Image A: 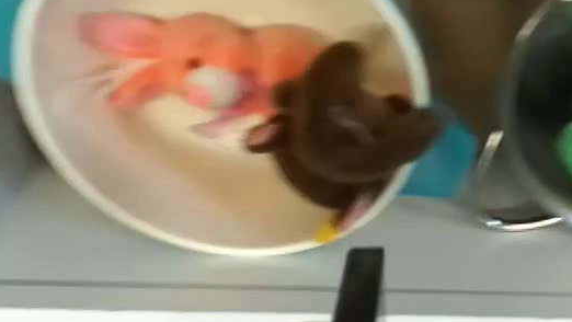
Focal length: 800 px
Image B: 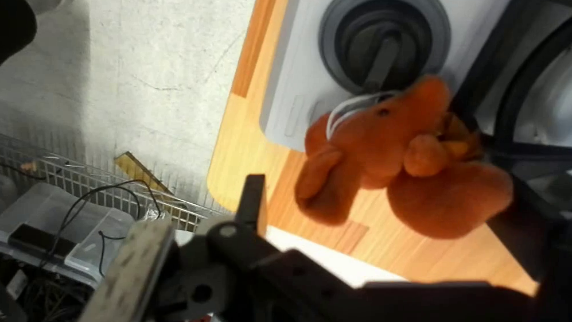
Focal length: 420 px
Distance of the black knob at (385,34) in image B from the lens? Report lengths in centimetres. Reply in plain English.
Around 14.9 centimeters.

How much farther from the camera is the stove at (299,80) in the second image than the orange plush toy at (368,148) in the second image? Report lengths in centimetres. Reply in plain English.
My estimate is 3.8 centimeters.

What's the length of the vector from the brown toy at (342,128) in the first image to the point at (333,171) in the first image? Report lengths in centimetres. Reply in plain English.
Looks like 1.4 centimeters.

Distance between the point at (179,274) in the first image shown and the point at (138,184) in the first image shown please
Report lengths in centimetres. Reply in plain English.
Roughly 3.8 centimeters in a straight line.

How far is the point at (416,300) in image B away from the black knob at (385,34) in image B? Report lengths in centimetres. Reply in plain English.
Best guess: 9.7 centimeters.

